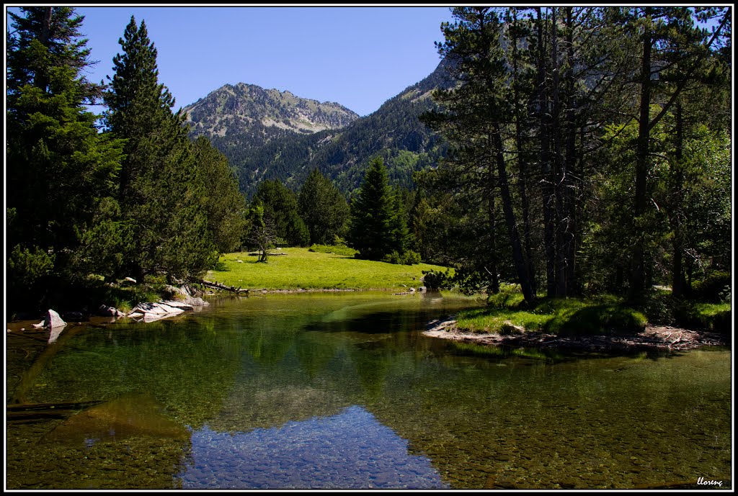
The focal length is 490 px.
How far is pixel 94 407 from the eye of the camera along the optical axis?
32.1 ft

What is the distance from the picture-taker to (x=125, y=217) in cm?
2723

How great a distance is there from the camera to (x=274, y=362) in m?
14.7

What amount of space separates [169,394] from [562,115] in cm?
2115

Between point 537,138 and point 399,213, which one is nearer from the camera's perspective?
point 537,138

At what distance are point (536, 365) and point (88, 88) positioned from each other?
2314cm

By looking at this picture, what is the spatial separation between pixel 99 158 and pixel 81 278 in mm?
5933

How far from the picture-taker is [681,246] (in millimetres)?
18875

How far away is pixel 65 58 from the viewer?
72.9 ft

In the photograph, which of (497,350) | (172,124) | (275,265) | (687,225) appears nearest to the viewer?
(497,350)

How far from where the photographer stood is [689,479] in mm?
6504

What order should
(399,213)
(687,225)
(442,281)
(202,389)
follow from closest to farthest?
(202,389) → (687,225) → (442,281) → (399,213)

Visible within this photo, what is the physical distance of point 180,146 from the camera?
37.8m

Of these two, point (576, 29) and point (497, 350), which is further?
point (576, 29)

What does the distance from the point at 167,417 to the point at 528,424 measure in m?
6.76

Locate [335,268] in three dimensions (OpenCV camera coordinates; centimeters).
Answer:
(-387, 233, 5616)

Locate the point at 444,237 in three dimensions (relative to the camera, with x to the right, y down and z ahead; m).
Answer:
(4.06, -0.58, 26.17)

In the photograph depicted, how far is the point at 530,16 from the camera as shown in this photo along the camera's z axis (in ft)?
70.6

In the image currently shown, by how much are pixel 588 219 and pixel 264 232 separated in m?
43.0

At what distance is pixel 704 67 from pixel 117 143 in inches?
1007

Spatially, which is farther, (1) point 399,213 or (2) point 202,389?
(1) point 399,213

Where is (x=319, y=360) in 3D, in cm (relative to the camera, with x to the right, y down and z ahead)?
(-153, 348, 1503)

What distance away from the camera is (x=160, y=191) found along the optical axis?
98.1 ft
